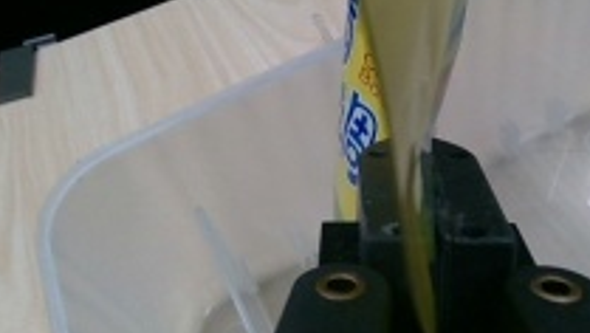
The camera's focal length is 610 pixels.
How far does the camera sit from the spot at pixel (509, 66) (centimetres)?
23.3 centimetres
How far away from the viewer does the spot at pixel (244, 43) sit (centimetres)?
34.6 centimetres
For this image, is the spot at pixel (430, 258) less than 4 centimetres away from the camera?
no
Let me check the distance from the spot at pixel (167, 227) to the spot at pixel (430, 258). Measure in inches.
5.6 inches
